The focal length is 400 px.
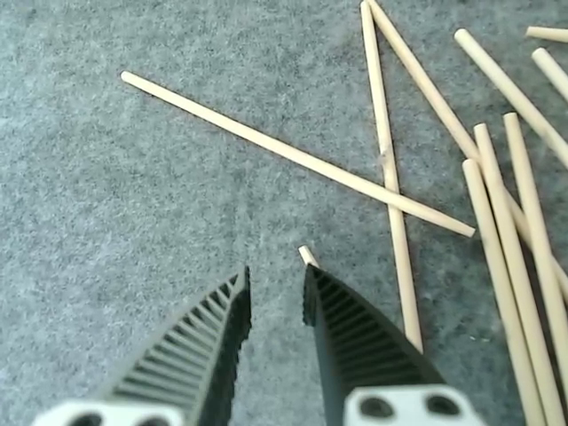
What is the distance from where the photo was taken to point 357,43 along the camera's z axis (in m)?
0.196

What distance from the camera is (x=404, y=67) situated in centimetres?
18.8

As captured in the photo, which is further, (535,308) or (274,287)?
(274,287)

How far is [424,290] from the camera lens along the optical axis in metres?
0.164

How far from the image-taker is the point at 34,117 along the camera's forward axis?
0.230 m

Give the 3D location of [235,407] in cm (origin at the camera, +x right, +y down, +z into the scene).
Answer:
(-1.9, 8.2, 16.9)

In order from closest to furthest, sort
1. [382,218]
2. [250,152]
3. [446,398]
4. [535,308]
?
1. [446,398]
2. [535,308]
3. [382,218]
4. [250,152]

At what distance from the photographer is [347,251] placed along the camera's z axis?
174 mm

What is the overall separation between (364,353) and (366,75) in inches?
5.51

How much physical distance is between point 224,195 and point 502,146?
0.409 ft

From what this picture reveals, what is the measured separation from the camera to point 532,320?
14.7 cm

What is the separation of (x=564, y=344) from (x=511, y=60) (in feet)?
0.393

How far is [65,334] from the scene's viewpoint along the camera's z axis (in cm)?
19.4

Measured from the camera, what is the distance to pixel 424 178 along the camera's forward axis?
174 millimetres

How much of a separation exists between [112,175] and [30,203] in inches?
1.95

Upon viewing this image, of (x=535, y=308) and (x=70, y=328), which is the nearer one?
(x=535, y=308)

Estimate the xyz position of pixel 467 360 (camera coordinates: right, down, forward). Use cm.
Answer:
(7.2, 5.7, 15.6)
